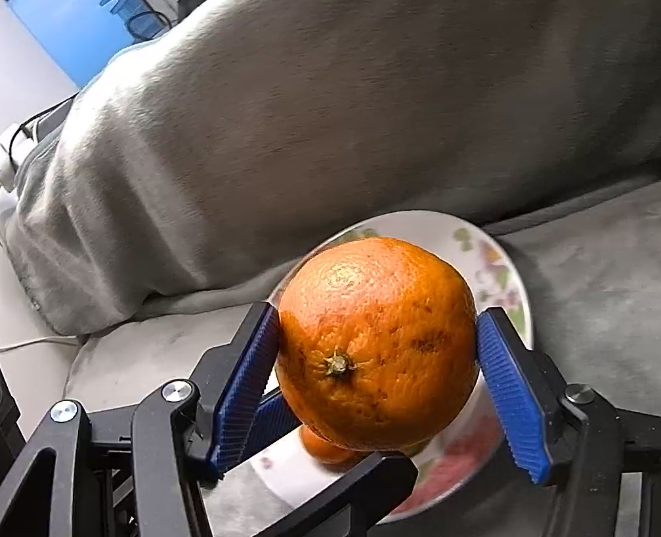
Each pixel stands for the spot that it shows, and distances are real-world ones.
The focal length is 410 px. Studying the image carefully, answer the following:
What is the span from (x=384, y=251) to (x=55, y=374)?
60.0cm

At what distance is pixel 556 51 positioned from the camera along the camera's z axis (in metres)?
0.137

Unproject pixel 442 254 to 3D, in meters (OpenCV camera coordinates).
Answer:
(0.062, -0.007, 0.219)

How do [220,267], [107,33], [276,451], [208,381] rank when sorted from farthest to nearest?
[107,33] > [220,267] > [276,451] > [208,381]

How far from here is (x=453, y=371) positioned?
0.360 feet

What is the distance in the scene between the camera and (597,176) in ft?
0.614

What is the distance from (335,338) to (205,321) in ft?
0.922

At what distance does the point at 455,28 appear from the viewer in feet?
0.462

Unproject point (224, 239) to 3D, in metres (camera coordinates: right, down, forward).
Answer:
(-0.079, -0.020, 0.291)

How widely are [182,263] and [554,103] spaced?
31.6 cm

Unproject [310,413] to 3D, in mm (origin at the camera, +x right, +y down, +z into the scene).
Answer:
(-7, 45, 120)

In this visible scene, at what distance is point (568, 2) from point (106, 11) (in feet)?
3.365

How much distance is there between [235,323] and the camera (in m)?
0.337

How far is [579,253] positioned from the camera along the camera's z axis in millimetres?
186

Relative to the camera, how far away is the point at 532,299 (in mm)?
192

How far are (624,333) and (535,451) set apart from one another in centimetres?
12.9

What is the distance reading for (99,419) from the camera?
2.96 inches

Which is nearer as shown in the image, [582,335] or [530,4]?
[530,4]

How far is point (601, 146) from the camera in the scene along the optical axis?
0.557 ft

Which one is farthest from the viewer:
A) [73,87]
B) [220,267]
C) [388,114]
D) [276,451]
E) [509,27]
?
[73,87]

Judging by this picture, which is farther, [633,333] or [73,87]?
[73,87]

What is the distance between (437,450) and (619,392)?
86mm

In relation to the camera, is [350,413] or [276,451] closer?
[350,413]
